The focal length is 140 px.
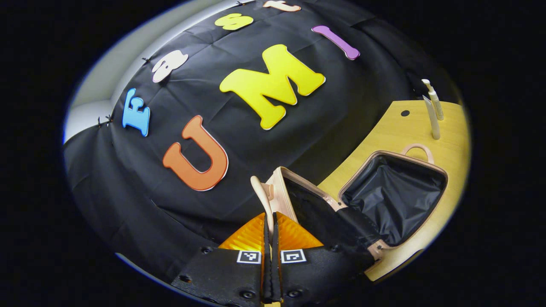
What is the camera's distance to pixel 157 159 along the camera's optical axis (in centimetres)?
47.6

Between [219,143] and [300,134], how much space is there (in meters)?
0.317

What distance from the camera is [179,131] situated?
466mm

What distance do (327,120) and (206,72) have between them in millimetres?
546

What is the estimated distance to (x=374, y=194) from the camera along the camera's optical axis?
0.302 m

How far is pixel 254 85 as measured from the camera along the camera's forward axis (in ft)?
1.451

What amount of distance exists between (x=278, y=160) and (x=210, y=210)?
1.382ft

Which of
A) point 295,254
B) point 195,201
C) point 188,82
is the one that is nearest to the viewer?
point 295,254

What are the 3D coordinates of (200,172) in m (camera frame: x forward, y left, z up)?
(0.508, 0.304, -0.087)

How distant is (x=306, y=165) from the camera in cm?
52.4

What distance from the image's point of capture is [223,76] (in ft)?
1.385

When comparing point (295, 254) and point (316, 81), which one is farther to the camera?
point (316, 81)

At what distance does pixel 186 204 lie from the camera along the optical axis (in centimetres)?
51.7

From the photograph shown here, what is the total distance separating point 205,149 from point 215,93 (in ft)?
0.843

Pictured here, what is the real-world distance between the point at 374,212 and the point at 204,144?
64.3 cm

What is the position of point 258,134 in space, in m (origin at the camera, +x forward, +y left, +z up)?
(0.493, 0.052, 0.084)

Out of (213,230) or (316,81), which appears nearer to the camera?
(316,81)

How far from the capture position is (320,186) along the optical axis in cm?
53.7

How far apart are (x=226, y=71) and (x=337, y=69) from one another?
0.465 m

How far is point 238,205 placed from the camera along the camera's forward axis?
556 mm

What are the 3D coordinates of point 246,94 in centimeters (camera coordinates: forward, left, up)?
(45.0, 9.7, 25.5)

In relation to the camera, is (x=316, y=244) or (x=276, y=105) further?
(x=276, y=105)

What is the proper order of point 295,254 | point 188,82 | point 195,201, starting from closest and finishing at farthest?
point 295,254
point 188,82
point 195,201
